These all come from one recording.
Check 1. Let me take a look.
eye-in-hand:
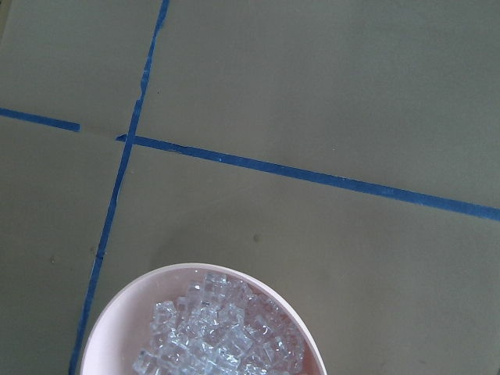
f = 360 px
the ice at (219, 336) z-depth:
31.9 centimeters.
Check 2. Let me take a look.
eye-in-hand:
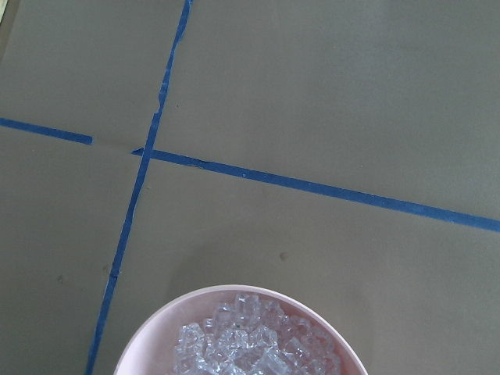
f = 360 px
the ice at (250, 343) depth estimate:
30.8 centimeters.
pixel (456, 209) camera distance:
32.7 centimeters.
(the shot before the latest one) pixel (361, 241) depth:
33.7 centimeters.
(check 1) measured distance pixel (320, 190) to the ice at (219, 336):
16.4 centimeters.
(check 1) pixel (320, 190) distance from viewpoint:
35.2 centimeters.
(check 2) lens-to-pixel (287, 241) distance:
35.6 centimeters.
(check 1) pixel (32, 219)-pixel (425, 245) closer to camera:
Pixel (425, 245).
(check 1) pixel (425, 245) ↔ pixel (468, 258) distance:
3.6 centimeters.
